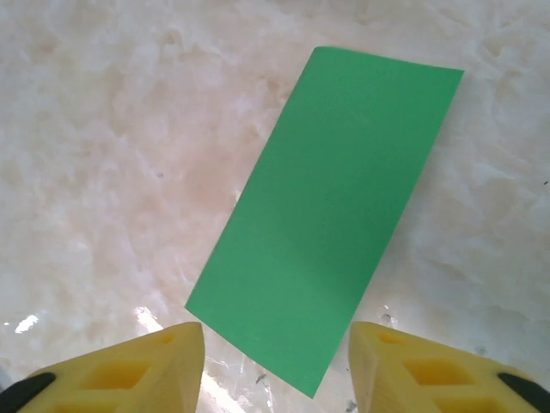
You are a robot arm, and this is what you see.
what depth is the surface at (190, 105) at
24.6 cm

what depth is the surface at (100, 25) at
27.4 cm

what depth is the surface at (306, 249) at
21.2 cm

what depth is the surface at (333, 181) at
21.7 cm

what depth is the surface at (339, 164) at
21.8 cm

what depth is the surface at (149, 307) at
22.3 cm

